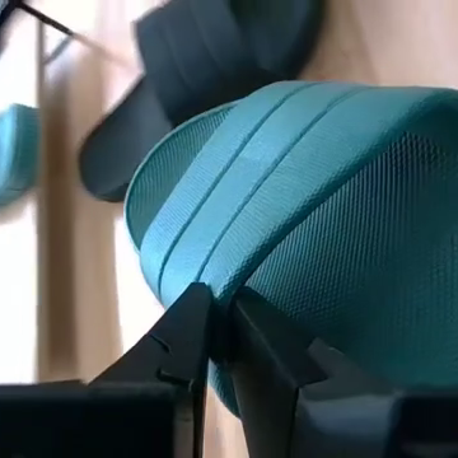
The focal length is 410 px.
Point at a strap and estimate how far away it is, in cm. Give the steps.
Position in the image: (202, 69)
Edges: (147, 81), (239, 31)
Size in pixels = sqrt((239 - 147)**2 + (81 - 31)**2) = 105 px
Real size ~ 6.6 cm
Depth = focal length * real size / size in pixels = 410 * 6.6 / 105 = 25.8 cm
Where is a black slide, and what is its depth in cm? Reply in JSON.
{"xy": [223, 46], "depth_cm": 25.0}
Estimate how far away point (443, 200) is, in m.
0.123
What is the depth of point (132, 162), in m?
0.329
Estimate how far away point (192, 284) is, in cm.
10.5
